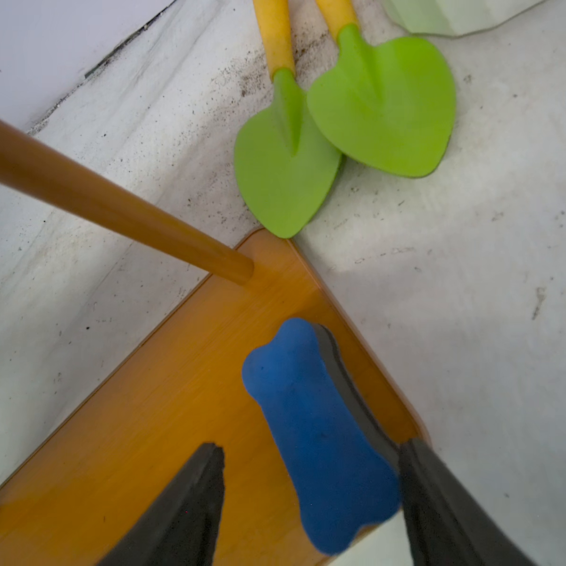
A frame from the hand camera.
Operator question: is the blue eraser at (343, 476) to the gripper's left in this view? Answer yes or no. -> No.
Work out how far the blue eraser at (343, 476) is from the camera's viewpoint. Tell me briefly. -> About 0.105 m from the camera.
